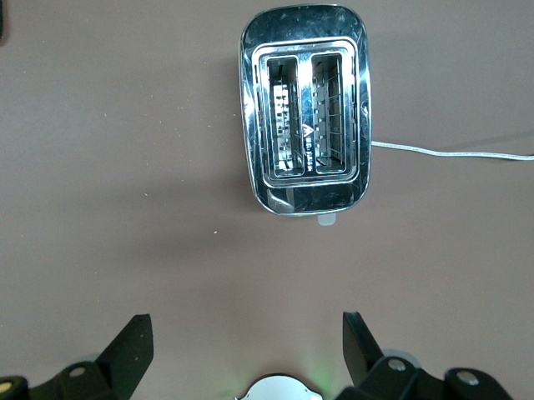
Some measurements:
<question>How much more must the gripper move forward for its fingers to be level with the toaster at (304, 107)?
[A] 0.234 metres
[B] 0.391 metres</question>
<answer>[A] 0.234 metres</answer>
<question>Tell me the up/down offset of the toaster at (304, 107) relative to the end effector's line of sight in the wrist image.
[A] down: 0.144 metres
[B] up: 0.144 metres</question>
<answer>[B] up: 0.144 metres</answer>
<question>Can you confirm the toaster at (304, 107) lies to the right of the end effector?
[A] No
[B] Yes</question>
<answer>[B] Yes</answer>
